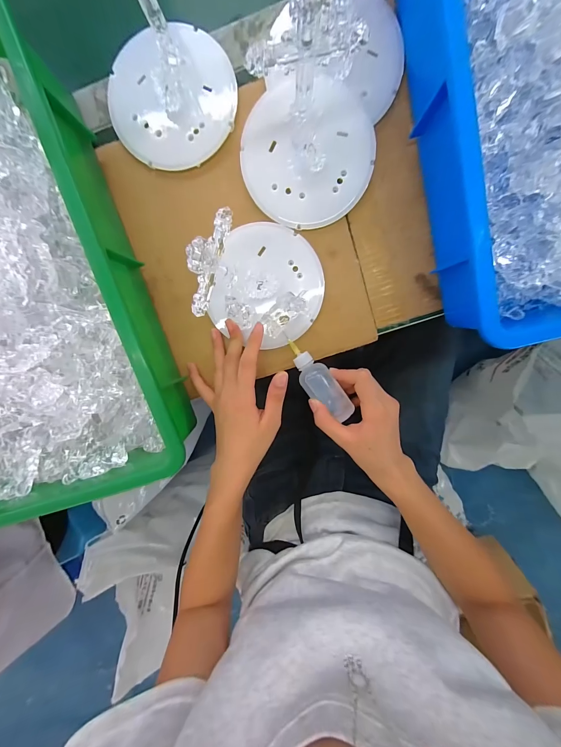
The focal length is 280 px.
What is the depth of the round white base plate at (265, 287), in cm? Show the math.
Opposite edges: (265, 221), (265, 349)
Real size ~ 13.8 cm
Size in pixels = 349 - 221 = 128 px
Depth = focal length * real size / size in pixels = 280 * 13.8 / 128 = 30.2 cm
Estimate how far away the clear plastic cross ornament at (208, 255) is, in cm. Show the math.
Opposite edges: (227, 207), (195, 316)
Real size ~ 10.0 cm
Size in pixels = sqrt((227 - 195)**2 + (316 - 207)**2) = 114 px
Depth = focal length * real size / size in pixels = 280 * 10.0 / 114 = 24.6 cm
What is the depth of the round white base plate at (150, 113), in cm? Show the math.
Opposite edges: (172, 22), (172, 172)
Real size ~ 15.0 cm
Size in pixels = 172 - 22 = 150 px
Depth = focal length * real size / size in pixels = 280 * 15.0 / 150 = 28.0 cm
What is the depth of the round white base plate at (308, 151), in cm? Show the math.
Opposite edges: (319, 75), (319, 228)
Real size ~ 15.3 cm
Size in pixels = 228 - 75 = 153 px
Depth = focal length * real size / size in pixels = 280 * 15.3 / 153 = 28.0 cm
